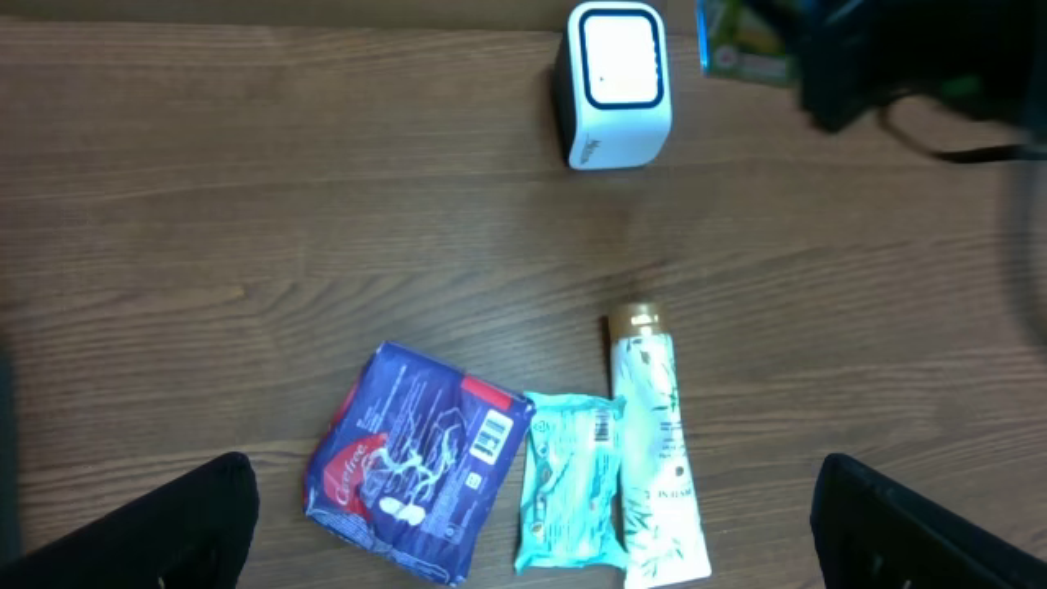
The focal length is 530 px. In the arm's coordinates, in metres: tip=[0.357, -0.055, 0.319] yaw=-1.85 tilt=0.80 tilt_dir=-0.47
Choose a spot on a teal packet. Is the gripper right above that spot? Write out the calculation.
Teal packet: at (568, 540)
Going straight down, the gripper lands at: (444, 478)
Offset right in the picture ≈ 0.092 m
Offset up in the picture ≈ -0.041 m
Picture right, in the arm's axes = (cos(yaw), sin(yaw)) = (cos(-1.85), sin(-1.85)) = (-0.276, -0.961)
Picture up, in the arm's axes = (-sin(yaw), cos(yaw)) = (0.961, -0.276)
Move = offset right × picture right + offset up × picture up = 0.092 × (-0.276, -0.961) + (-0.041) × (0.961, -0.276) = (-0.065, -0.077) m
Goal = tip + move = (0.357, -0.055) + (-0.065, -0.077) = (0.292, -0.132) m
Distance to move = √((-0.065)² + (-0.077)²) = 0.101 m
Lined up (within 0.02 m)? 0.101 ≥ 0.02, so no
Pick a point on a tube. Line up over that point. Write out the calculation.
Tube: at (660, 498)
Going straight down, the gripper lands at: (444, 478)
Offset right in the picture ≈ 0.159 m
Offset up in the picture ≈ -0.013 m
Picture right, in the arm's axes = (cos(yaw), sin(yaw)) = (cos(-1.85), sin(-1.85)) = (-0.276, -0.961)
Picture up, in the arm's axes = (-sin(yaw), cos(yaw)) = (0.961, -0.276)
Move = offset right × picture right + offset up × picture up = 0.159 × (-0.276, -0.961) + (-0.013) × (0.961, -0.276) = (-0.056, -0.149) m
Goal = tip + move = (0.357, -0.055) + (-0.056, -0.149) = (0.301, -0.204) m
Distance to move = √((-0.056)² + (-0.149)²) = 0.159 m
Lined up before moving (within 0.02 m)? 0.159 ≥ 0.02, so no
